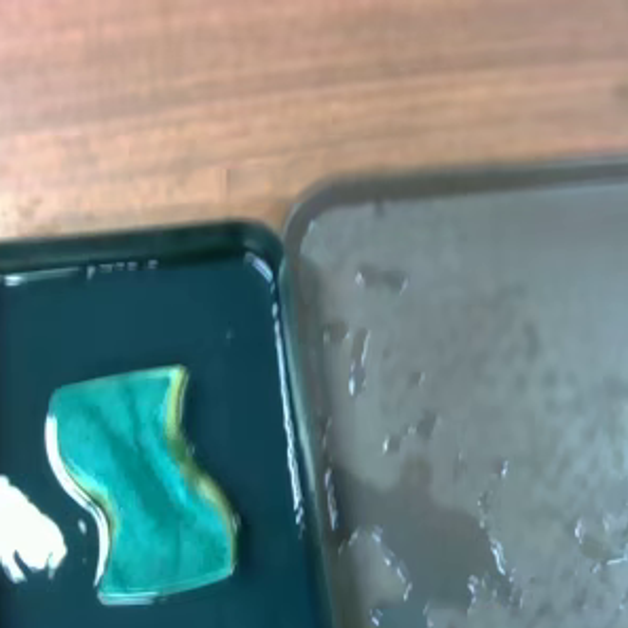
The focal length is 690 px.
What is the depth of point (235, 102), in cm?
42.2
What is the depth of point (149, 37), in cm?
42.4
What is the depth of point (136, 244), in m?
0.37
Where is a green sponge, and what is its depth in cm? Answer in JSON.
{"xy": [117, 451], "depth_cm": 34.6}
